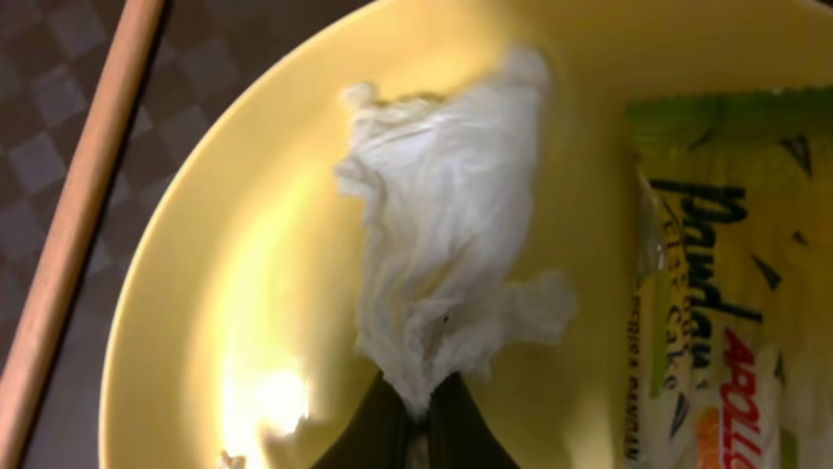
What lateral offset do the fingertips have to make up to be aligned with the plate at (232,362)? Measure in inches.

It's 1.6 inches to the left.

